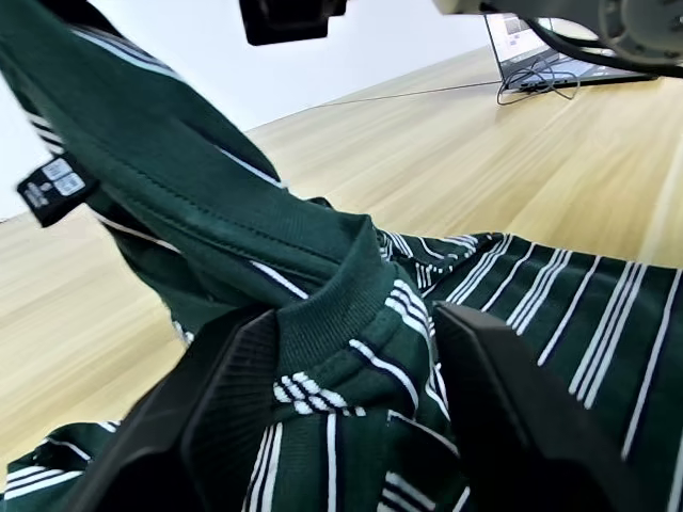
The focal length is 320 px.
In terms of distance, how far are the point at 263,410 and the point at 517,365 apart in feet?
0.19

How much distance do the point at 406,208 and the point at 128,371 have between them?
25.8cm

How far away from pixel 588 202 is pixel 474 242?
0.12 m

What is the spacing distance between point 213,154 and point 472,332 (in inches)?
3.43

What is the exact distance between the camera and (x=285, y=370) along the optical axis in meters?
0.10

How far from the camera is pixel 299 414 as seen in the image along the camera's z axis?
0.339 ft

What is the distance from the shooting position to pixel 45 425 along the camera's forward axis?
178 millimetres

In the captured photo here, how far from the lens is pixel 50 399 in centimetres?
19.3

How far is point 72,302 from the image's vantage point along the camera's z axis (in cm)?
27.7

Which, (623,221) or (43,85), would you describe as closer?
(43,85)

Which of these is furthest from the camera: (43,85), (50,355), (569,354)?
(50,355)

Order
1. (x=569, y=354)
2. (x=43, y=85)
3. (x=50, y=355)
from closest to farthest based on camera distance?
(x=43, y=85), (x=569, y=354), (x=50, y=355)

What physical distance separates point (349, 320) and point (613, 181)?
12.46 inches

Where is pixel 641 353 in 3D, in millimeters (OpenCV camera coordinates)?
(134, 35, 145)

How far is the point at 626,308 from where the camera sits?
16.6 cm

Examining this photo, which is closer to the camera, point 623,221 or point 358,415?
point 358,415

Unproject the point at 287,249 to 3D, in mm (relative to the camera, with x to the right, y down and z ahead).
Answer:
(-17, -8, 96)

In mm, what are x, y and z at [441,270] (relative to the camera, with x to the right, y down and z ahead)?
(63, -4, 213)

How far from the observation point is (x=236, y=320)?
78 millimetres

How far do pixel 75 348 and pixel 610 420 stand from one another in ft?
1.02

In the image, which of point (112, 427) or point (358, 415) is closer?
point (358, 415)

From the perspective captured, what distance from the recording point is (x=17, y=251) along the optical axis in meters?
0.40

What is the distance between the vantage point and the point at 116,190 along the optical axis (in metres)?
0.09
